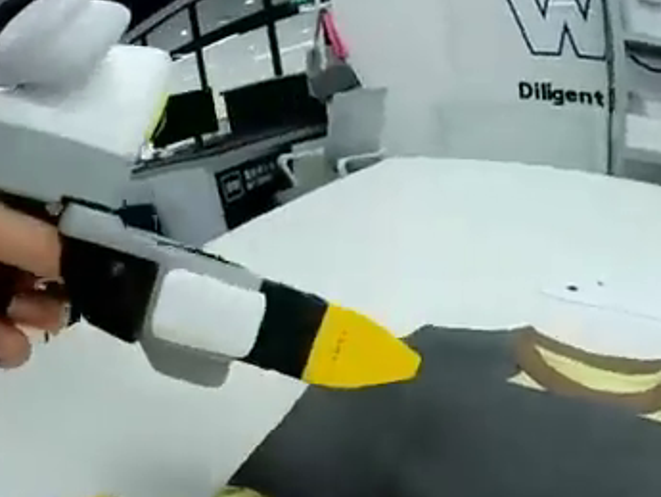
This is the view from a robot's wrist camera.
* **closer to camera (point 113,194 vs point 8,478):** point 113,194
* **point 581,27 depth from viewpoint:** 178 cm
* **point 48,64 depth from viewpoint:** 9 cm
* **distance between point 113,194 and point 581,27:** 261 cm
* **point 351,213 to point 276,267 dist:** 19 cm
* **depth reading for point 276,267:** 45 cm
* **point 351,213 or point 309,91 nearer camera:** point 351,213
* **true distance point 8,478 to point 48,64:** 28 cm
